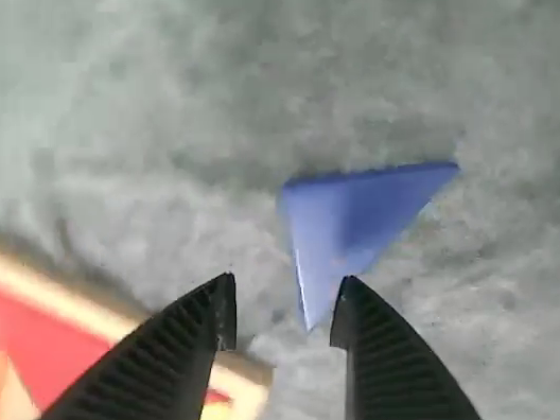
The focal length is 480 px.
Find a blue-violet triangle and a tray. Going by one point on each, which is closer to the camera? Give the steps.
Blue-violet triangle: at (357, 216), depth ≈ 14.1 cm
Tray: at (246, 368), depth ≈ 16.3 cm
Compare the depths: 14.1 < 16.3
Closer to the camera: blue-violet triangle
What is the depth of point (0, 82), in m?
0.150
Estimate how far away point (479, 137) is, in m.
0.130
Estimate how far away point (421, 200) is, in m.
0.137
